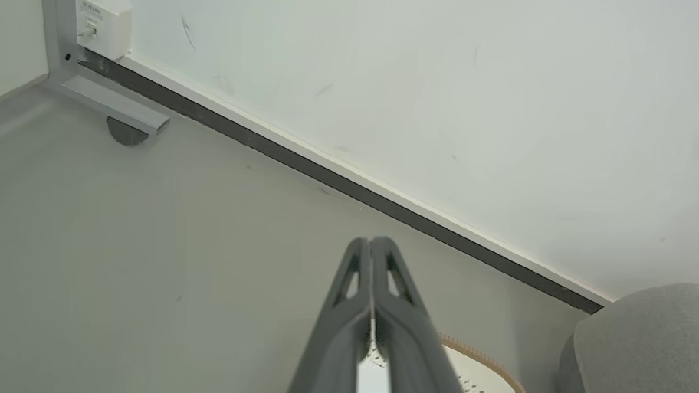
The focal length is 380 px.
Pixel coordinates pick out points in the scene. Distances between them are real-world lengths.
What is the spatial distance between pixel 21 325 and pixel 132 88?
0.51m

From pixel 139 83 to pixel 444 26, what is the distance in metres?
0.60

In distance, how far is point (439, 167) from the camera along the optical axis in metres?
0.76

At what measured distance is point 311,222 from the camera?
74.5cm

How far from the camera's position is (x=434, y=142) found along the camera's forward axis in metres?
0.73

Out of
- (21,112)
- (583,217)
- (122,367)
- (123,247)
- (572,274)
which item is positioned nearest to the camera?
(122,367)

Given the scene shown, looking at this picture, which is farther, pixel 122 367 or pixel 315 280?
pixel 315 280

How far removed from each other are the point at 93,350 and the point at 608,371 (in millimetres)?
735

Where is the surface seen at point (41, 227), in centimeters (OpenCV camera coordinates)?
(-42.9, 4.4, 52.1)

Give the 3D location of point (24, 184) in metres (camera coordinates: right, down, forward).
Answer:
(-0.482, -0.018, 0.556)

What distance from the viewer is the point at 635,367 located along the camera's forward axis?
51.8 centimetres

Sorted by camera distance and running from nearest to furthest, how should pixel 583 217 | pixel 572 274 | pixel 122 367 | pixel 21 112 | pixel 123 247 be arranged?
pixel 122 367, pixel 123 247, pixel 21 112, pixel 583 217, pixel 572 274

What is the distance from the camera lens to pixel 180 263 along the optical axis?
56.9 centimetres

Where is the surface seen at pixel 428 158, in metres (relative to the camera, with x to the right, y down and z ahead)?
(0.160, -0.075, 0.755)

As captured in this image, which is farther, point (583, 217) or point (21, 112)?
point (583, 217)

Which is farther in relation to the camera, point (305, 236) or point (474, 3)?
point (305, 236)

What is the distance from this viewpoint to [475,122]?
2.269 ft

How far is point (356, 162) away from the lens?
0.79 metres

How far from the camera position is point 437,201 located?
810 mm

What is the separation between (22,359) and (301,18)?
612 millimetres

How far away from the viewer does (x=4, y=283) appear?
1.491ft

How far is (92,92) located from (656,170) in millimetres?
1010

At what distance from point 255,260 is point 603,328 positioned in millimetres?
607
